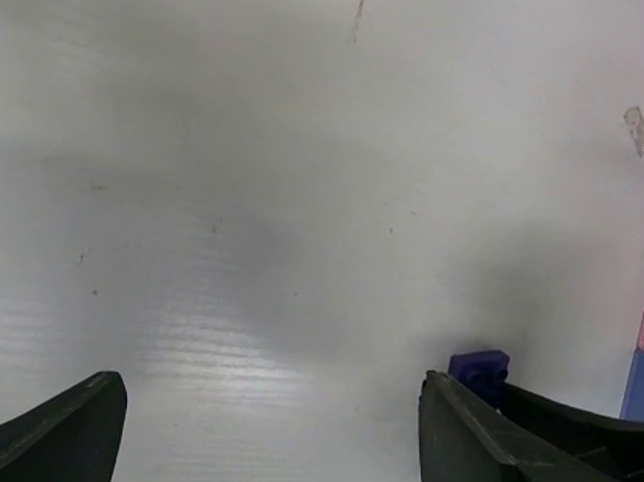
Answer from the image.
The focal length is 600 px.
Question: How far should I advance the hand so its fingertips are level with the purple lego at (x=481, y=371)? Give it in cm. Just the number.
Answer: 10.1

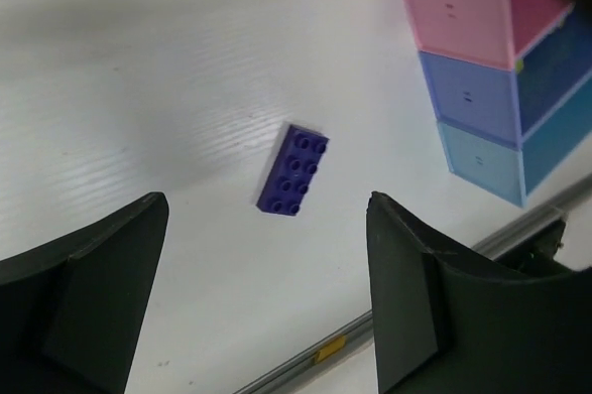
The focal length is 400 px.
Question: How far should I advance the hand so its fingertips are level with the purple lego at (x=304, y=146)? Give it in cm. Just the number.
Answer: 9.6

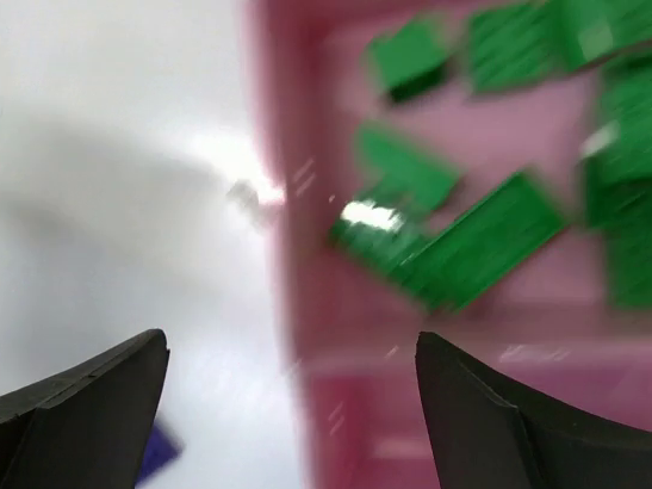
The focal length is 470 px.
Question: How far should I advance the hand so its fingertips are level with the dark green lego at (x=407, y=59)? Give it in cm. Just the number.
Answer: 11.2

